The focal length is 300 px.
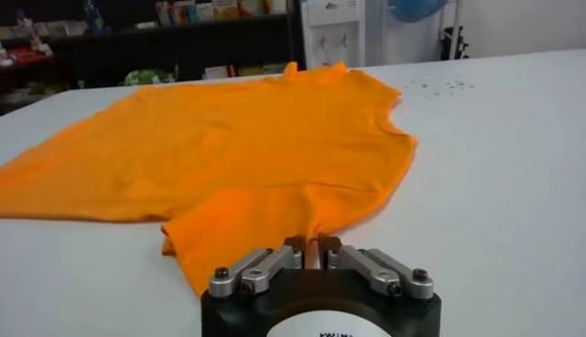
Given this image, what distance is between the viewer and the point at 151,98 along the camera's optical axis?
60.8 centimetres

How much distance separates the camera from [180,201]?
0.969 feet

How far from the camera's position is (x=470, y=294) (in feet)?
0.592

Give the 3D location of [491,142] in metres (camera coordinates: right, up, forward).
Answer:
(0.213, 0.030, 0.325)

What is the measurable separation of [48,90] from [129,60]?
0.688 meters

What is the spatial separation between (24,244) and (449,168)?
0.405 m

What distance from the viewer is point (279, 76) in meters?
0.637

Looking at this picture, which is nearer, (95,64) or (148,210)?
(148,210)

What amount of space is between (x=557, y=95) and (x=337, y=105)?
300 mm

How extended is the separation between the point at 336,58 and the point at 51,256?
1495 mm

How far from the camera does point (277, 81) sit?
1.957ft

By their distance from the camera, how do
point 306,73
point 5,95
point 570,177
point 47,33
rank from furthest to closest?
point 5,95
point 47,33
point 306,73
point 570,177

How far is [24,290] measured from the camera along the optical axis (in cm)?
22.5

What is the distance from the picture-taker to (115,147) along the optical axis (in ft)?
1.393

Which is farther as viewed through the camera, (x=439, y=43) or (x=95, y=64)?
(x=95, y=64)

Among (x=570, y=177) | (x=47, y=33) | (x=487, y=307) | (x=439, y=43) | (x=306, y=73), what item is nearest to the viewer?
(x=487, y=307)

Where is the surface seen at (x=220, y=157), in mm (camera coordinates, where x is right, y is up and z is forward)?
(-93, 15, 365)

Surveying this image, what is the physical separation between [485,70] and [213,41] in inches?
68.06

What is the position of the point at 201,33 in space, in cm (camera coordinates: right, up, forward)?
(-59.4, 85.4, 187.1)

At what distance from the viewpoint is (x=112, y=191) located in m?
0.326

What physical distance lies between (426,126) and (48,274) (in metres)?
0.409

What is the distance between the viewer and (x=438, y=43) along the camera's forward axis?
175.0 cm

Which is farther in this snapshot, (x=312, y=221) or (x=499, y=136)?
(x=499, y=136)
